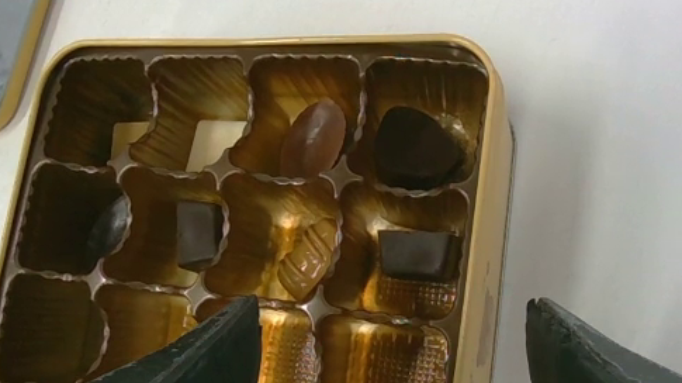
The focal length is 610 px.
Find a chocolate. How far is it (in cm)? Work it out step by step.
Pixel: (419, 254)
Opposite edges: (418, 280), (420, 231)
Apparent span = √((420 - 418)² + (280 - 231)²) = 49 px
Physical span ≈ 1.7 cm
Distance = focal length × physical span / apparent span = 610 × 1.7 / 49 = 21.2 cm
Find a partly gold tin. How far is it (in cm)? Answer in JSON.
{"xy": [162, 116], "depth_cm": 23.3}
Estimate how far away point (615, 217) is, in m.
0.222
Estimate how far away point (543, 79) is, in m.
0.238
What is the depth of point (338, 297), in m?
0.201
